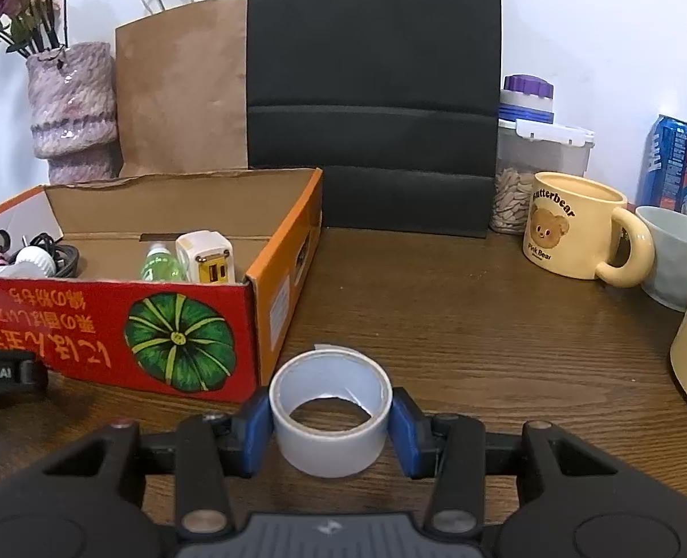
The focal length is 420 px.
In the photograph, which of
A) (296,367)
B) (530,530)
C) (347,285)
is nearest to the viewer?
(530,530)

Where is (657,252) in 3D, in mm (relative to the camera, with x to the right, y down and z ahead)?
(262, -25, 282)

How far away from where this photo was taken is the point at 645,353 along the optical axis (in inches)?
9.47

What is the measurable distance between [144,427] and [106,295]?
6.8 cm

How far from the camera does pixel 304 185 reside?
0.38 m

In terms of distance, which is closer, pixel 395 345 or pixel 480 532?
pixel 480 532

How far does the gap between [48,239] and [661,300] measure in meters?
0.56

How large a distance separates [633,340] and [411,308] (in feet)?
0.56

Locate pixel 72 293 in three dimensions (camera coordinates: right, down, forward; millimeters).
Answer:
(-133, 6, 178)

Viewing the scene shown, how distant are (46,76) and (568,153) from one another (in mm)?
616

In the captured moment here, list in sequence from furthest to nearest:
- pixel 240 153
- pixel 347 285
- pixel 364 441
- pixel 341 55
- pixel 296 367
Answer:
1. pixel 240 153
2. pixel 341 55
3. pixel 347 285
4. pixel 296 367
5. pixel 364 441

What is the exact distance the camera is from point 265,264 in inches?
7.39

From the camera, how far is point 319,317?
28.2 cm

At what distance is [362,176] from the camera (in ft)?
1.36

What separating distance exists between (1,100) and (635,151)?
103.8cm

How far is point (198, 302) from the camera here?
6.90 inches

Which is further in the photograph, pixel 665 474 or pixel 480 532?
pixel 665 474

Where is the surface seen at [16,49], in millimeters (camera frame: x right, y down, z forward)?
(-437, -319, 380)

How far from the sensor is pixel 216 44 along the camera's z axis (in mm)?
424

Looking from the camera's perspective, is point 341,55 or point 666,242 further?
point 341,55

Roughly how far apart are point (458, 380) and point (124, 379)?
7.25 inches

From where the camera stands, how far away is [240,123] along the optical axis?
0.46 meters

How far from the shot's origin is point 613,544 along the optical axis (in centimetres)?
4.3
